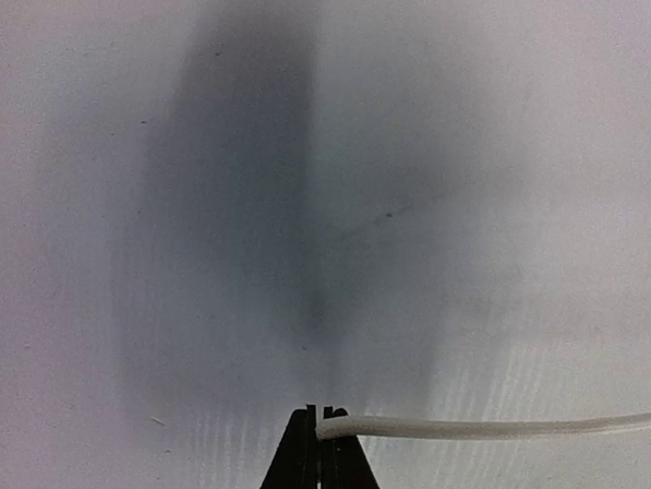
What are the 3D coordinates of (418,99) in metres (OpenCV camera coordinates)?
(0.029, -0.045, 0.107)

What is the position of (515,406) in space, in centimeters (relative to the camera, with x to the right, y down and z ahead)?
(7.0, 6.0, 11.6)

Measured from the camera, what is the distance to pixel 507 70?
10.7 centimetres

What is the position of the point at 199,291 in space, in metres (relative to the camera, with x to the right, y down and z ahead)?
(-0.039, 0.015, 0.109)

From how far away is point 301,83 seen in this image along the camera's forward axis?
10.6cm

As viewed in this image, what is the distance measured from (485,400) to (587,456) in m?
0.07

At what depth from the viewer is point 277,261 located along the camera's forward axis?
0.359 feet

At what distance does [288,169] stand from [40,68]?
107 mm

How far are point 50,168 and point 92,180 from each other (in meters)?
0.02

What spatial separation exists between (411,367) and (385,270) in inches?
1.32

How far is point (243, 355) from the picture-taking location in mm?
111

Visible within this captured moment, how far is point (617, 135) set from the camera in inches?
4.33

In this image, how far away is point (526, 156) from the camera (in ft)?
0.36

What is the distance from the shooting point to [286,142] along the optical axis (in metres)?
0.11

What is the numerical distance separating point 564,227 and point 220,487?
15.6 centimetres

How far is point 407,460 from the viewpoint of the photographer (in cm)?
11.6

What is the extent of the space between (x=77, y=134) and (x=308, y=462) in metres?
0.12

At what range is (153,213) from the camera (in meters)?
0.11
